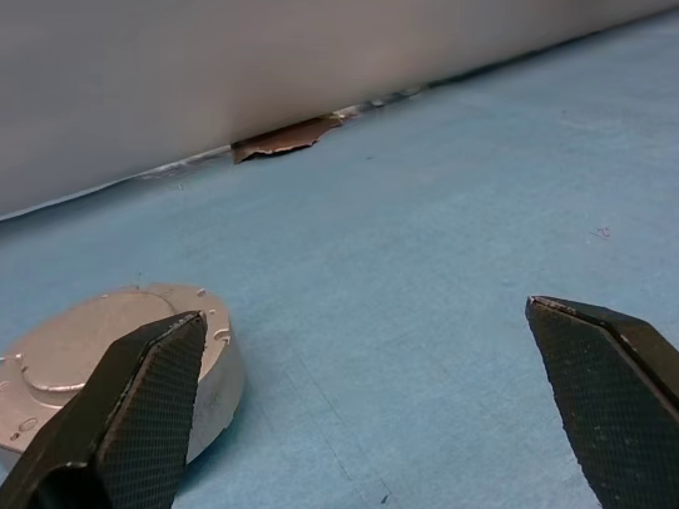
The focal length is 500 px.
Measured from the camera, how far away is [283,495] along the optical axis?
0.176 metres

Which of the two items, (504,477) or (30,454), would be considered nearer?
(30,454)

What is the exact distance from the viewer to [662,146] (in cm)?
36.0

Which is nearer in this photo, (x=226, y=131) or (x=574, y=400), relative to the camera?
(x=574, y=400)

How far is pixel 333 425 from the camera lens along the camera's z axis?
7.83 inches

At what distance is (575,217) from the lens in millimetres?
300

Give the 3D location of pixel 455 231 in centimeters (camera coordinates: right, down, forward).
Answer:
(7.0, -1.4, 30.5)

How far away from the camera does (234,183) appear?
41.2cm

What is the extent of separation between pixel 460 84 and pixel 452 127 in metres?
0.117

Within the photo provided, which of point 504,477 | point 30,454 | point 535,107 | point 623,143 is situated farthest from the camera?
point 535,107

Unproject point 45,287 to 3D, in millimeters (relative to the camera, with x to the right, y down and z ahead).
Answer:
(-192, 22, 314)

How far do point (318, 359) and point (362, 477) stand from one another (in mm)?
63

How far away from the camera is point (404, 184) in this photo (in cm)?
36.7

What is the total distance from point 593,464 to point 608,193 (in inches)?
10.80

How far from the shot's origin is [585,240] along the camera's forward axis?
27.9 cm

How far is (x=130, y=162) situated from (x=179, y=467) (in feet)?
1.316

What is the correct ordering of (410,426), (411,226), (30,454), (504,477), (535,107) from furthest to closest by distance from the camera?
(535,107) > (411,226) > (410,426) > (504,477) > (30,454)

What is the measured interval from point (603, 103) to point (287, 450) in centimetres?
41.0

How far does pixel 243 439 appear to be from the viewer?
0.644 feet

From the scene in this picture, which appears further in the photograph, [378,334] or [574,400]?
[378,334]

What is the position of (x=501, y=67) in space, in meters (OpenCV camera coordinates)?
(0.183, -0.212, 0.563)

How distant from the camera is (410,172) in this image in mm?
382

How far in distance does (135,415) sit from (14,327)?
266 millimetres
